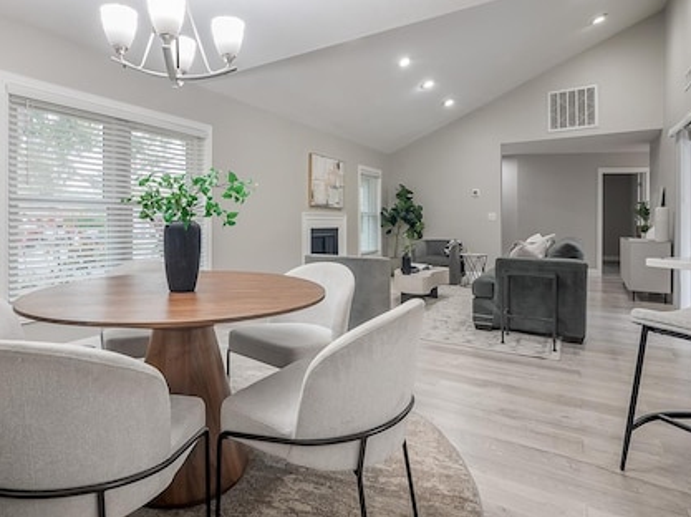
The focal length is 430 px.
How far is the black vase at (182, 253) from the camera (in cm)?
175.6
